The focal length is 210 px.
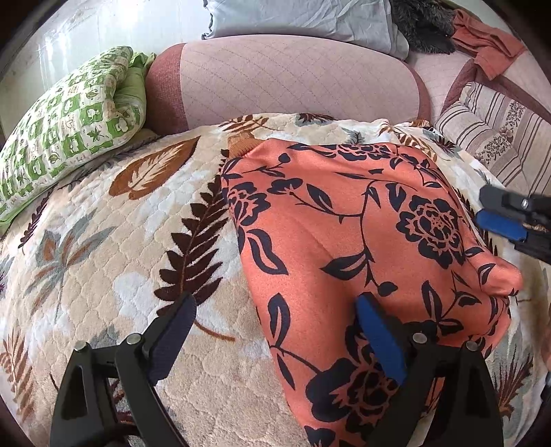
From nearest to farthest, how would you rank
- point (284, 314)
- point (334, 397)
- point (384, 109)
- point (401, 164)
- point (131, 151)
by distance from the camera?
point (334, 397) → point (284, 314) → point (401, 164) → point (131, 151) → point (384, 109)

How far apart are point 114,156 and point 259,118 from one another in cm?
28.7

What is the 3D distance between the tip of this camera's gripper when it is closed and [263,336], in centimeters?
3.6

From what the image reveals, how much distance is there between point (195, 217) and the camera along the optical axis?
0.661 ft

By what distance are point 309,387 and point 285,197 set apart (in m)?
0.12

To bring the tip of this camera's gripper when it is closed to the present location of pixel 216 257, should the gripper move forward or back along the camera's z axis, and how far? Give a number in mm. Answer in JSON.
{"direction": "forward", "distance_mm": 42}

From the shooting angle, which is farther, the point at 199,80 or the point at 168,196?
the point at 199,80

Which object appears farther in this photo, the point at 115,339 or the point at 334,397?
the point at 115,339

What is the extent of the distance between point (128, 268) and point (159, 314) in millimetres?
61

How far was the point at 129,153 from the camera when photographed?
28.7cm

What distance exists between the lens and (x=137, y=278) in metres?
0.16

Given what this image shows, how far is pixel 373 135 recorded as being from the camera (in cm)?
33.3

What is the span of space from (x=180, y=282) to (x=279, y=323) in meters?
0.10

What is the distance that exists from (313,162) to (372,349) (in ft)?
0.54

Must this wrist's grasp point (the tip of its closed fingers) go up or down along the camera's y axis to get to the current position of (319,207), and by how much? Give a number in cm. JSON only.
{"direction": "up", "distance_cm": 5.3}

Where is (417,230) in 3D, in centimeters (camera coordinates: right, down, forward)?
(10.5, -0.4, 12.8)

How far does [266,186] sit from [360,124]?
37.0cm

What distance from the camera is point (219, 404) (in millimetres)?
101

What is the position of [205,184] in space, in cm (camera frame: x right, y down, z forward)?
(-8.1, -6.0, 23.4)

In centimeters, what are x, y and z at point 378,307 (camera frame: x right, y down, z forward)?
(5.0, 3.4, 8.7)

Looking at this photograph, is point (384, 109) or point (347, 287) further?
point (384, 109)

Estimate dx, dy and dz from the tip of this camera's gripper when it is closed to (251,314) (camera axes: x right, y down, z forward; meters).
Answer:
(-0.016, 0.022, 0.013)

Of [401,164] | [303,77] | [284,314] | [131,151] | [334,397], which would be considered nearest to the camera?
[334,397]

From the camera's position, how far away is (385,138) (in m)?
0.32

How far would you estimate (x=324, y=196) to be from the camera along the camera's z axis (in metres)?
0.14

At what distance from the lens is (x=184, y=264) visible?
168 mm

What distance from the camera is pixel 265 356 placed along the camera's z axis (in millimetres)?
125
